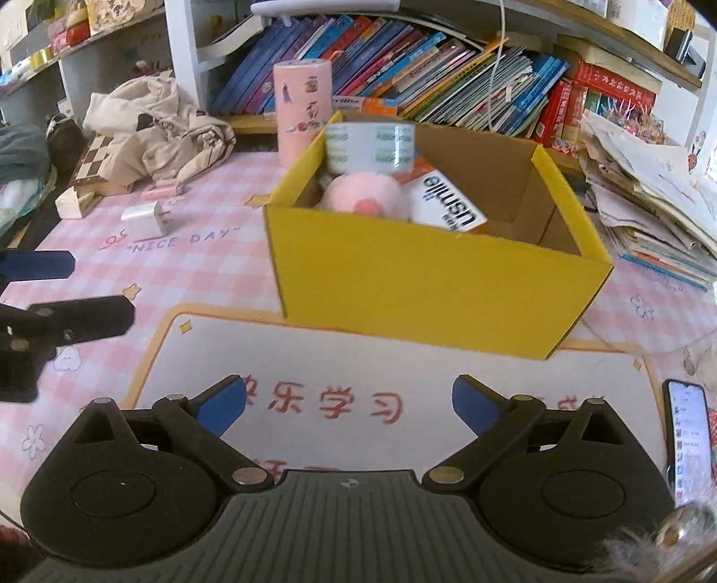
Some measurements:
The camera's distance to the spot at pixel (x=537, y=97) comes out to 453 millimeters.
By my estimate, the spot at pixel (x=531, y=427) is 71 millimeters from the camera.
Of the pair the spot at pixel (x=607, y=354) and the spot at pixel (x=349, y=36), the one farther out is the spot at pixel (x=349, y=36).
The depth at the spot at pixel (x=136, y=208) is 352 millimeters.
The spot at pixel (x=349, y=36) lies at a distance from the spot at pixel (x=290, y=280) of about 475 millimeters.
